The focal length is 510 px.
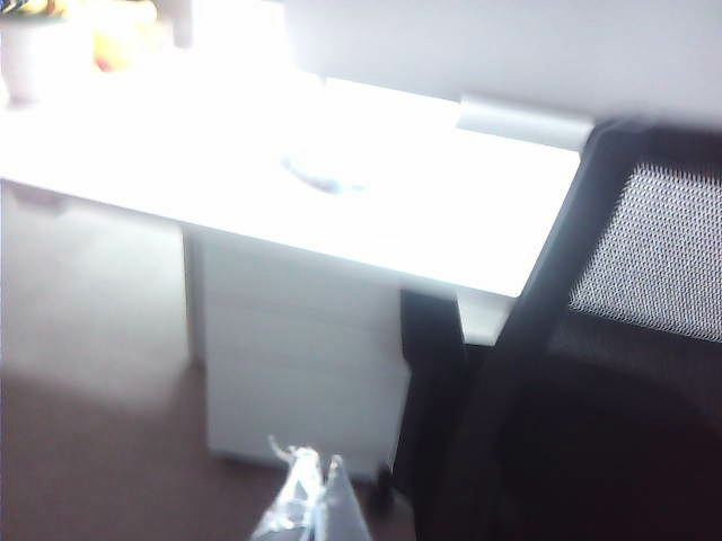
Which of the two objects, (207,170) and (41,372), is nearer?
(207,170)

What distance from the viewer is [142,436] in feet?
3.689

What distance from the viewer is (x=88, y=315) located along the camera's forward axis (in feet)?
4.718

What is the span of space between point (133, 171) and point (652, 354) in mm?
625

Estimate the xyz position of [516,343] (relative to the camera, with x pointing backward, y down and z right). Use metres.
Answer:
(-0.471, 0.066, 0.134)

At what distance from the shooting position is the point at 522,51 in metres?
1.038

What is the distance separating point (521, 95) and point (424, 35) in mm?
238

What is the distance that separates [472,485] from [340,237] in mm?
325

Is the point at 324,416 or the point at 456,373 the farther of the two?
the point at 324,416

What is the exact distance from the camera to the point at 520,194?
78.4 cm

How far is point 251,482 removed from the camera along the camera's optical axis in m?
1.062

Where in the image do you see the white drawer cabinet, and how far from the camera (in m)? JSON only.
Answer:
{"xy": [298, 362], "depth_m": 0.947}

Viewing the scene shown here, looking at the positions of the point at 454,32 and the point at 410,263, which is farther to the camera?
the point at 454,32

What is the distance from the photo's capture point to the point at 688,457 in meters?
0.520

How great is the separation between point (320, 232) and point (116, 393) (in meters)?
0.889

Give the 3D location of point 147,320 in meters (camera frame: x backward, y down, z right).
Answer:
(-1.437, 0.137, -0.624)

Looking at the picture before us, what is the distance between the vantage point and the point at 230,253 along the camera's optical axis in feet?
2.742

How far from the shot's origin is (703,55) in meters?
0.972
